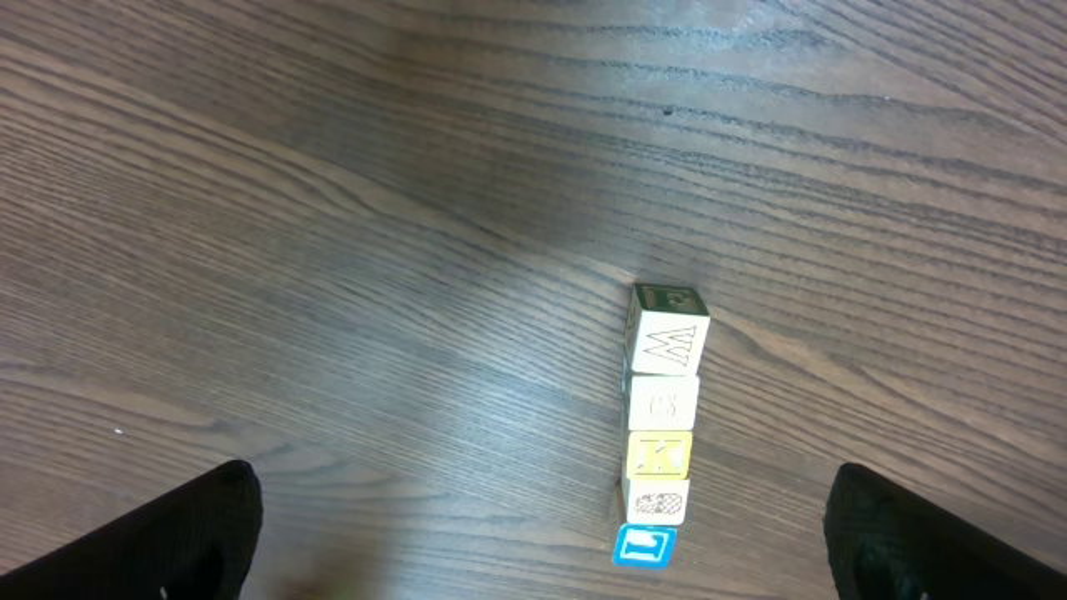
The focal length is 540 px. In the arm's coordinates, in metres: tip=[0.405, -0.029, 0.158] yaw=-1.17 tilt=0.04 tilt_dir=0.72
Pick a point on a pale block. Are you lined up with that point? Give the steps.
Pale block: at (669, 322)
Spot straight below the gripper: (539, 228)
Gap right in the image ≈ 0.056 m
Gap up in the image ≈ -0.031 m
Image right, in the arm's axes = (cos(yaw), sin(yaw)) = (cos(-1.17), sin(-1.17)) = (0.390, -0.921)
Image up, in the arm's axes = (-sin(yaw), cos(yaw)) = (0.921, 0.390)
Move = gap right × image right + gap up × image up = 0.056 × (0.390, -0.921) + (-0.031) × (0.921, 0.390) = (-0.007, -0.064) m
Target = tip + move = (0.405, -0.029) + (-0.007, -0.064) = (0.398, -0.093) m
Length of the move = √((-0.007)² + (-0.064)²) = 0.064 m
Lined up (within 0.02 m)? 0.064 ≥ 0.02, so no
